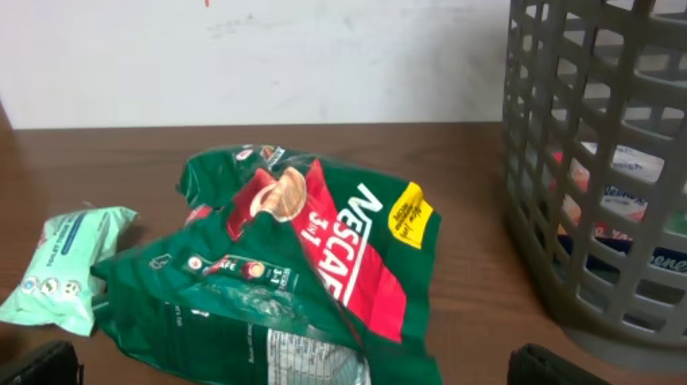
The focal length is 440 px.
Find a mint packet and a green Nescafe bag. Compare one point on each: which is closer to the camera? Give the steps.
Mint packet: at (50, 299), depth ≈ 32.6 cm
Green Nescafe bag: at (268, 304), depth ≈ 23.3 cm
Compare the depths: 23.3 < 32.6
Answer: green Nescafe bag
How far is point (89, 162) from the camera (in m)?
0.572
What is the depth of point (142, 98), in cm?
63.2
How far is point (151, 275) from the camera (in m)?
0.254
